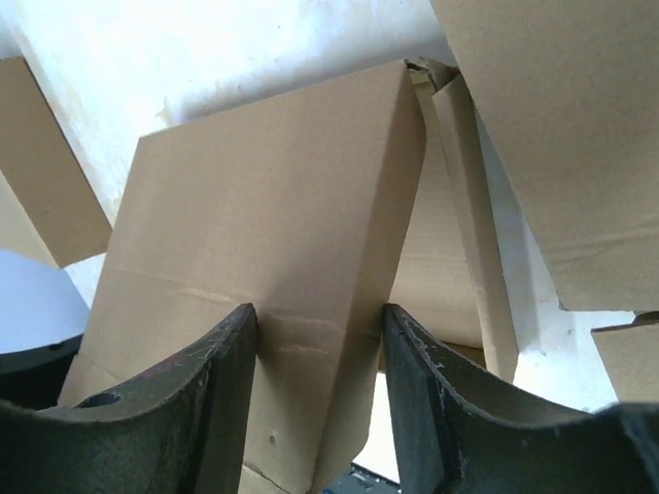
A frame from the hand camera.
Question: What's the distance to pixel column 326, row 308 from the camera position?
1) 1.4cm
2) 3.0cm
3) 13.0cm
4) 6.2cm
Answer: 3

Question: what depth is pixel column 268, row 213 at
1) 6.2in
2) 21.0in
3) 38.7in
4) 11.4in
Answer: 1

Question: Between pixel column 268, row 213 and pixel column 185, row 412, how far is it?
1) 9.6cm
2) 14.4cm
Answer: 1

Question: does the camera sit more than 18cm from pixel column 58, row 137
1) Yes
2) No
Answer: 1

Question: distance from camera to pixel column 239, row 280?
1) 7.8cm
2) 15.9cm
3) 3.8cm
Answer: 2

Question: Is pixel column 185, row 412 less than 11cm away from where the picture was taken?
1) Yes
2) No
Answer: 1

